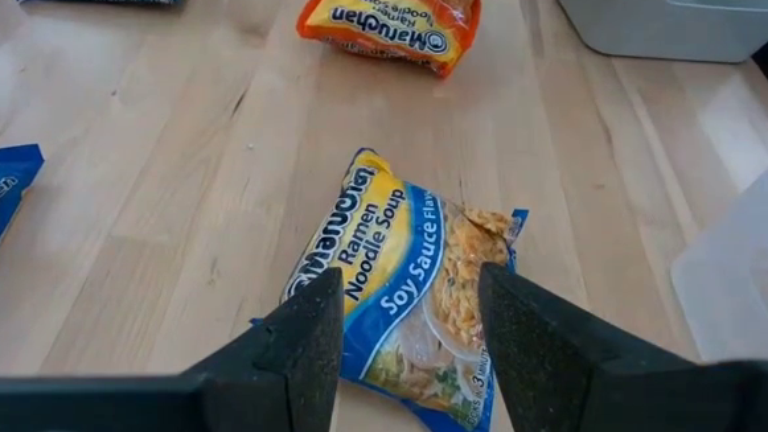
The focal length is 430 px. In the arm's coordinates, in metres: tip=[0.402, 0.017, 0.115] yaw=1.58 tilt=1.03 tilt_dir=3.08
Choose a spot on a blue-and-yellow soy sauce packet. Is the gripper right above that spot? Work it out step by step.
Blue-and-yellow soy sauce packet: pixel (409, 291)
Spot straight below the gripper: (362, 413)
Gap right in the image ~ 0.019 m
Gap up in the image ~ 0.049 m
Image right, in the arm's axes = (cos(yaw), sin(yaw)) = (cos(1.58), sin(1.58)) = (-0.009, 1.000)
Image up, in the arm's axes = (-sin(yaw), cos(yaw)) = (-1.000, -0.009)
Move = gap right * image right + gap up * image up = 0.019 * (-0.009, 1.000) + 0.049 * (-1.000, -0.009) = (-0.049, 0.019) m
Target = tip + move = (0.402, 0.017) + (-0.049, 0.019) = (0.353, 0.036) m
Distance to move = sqrt((-0.049)**2 + 0.019**2) = 0.053 m
Lined up (within 0.02 m)? 0.053 >= 0.02, so no
